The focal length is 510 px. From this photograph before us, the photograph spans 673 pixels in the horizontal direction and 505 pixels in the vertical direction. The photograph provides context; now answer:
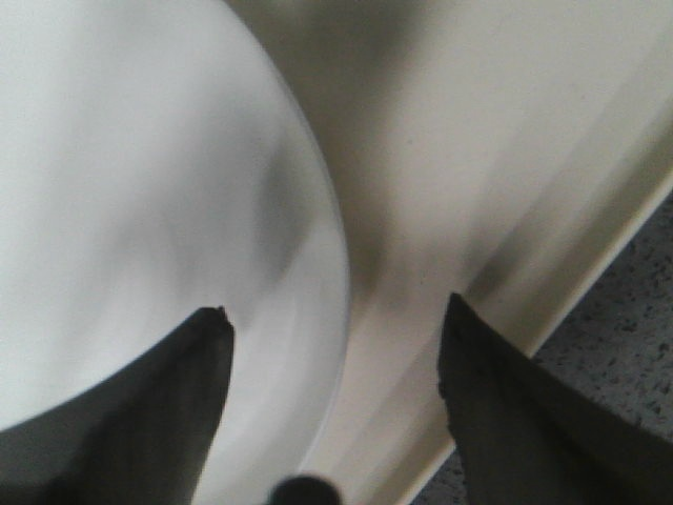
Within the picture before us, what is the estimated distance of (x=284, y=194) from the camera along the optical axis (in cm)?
13.2

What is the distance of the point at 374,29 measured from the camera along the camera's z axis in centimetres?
12.7

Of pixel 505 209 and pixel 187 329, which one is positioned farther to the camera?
pixel 505 209

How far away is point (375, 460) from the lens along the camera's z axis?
0.492ft

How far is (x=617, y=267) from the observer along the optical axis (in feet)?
0.44

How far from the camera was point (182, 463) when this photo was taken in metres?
0.10

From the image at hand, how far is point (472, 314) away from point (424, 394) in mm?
43

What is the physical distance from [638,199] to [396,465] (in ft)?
0.32

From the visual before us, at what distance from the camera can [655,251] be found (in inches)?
5.24

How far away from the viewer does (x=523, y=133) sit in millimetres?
129

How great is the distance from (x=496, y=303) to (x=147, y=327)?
95 mm

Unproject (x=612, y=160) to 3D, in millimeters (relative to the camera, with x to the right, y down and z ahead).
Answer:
(67, -17, 127)

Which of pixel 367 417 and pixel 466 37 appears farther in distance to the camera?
pixel 367 417

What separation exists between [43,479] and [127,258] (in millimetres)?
85

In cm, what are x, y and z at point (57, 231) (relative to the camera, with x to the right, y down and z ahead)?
(-7.6, 0.1, 14.1)

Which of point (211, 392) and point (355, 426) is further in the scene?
point (355, 426)

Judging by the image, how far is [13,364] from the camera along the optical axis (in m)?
0.15

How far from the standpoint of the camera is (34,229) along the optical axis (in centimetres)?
14.2

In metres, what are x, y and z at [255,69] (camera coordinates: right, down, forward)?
(-0.020, -0.038, 0.123)

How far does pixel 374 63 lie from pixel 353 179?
29 mm

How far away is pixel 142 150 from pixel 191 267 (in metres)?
0.03
